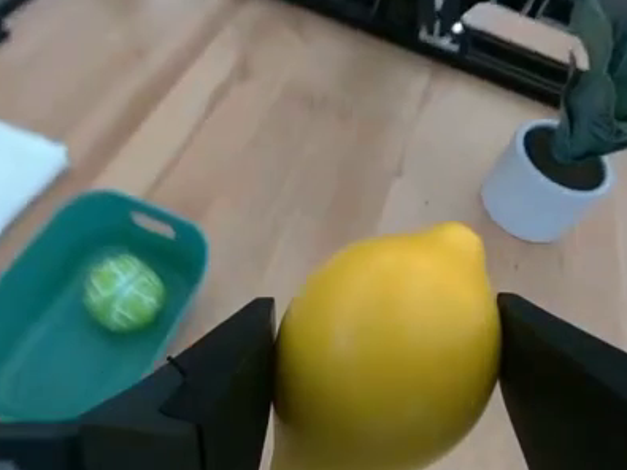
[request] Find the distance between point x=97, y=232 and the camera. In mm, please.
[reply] 380 mm
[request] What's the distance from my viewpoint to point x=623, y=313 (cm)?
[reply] 46.5 cm
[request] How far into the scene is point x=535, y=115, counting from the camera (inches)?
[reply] 24.1 in
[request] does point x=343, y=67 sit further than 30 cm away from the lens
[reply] yes
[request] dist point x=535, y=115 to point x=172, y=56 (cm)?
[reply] 42.8 cm
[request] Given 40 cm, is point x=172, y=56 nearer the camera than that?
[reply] no
